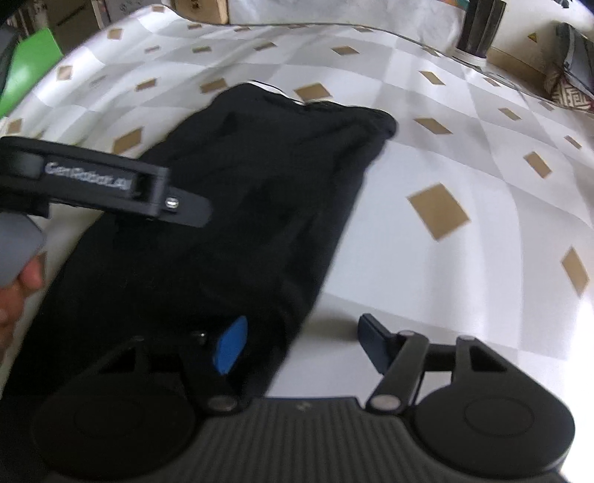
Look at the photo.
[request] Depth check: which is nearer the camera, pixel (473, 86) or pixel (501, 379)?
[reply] Pixel (501, 379)
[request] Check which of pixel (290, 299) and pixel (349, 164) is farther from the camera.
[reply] Pixel (349, 164)
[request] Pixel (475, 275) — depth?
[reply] 18.3 centimeters
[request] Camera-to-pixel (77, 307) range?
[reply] 15.8 centimeters
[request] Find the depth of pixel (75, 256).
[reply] 17.3 centimeters
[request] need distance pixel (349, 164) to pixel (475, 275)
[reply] 12.9 centimeters
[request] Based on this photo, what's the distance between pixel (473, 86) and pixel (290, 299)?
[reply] 60.6 centimeters
